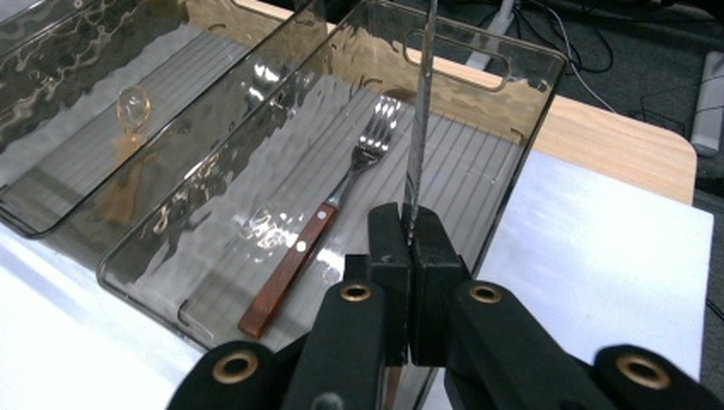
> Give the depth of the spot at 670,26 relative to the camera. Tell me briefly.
The distance between the lens and the spot at 670,26 is 144 centimeters.
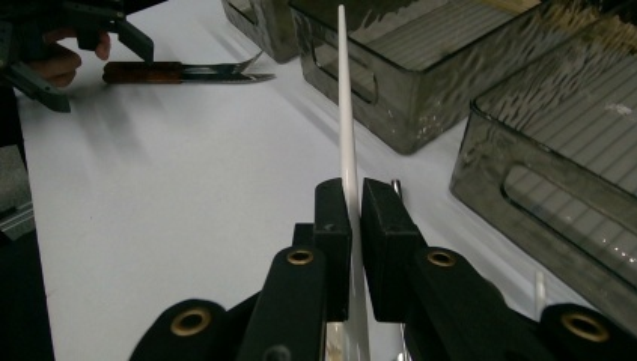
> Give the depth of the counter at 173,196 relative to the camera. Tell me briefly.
The distance between the lens and the counter at 173,196 is 26 centimeters.
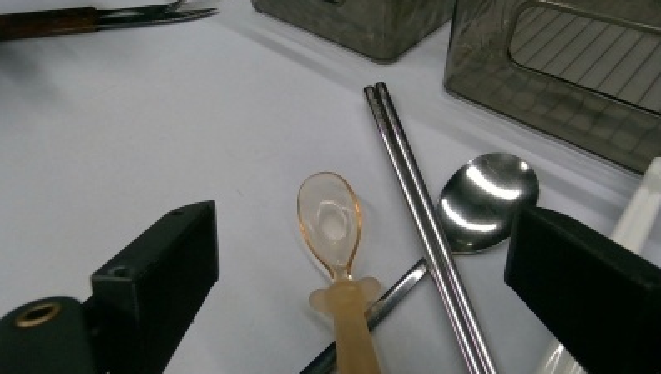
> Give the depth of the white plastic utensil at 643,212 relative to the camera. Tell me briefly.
The distance between the lens and the white plastic utensil at 643,212 is 14 centimeters.
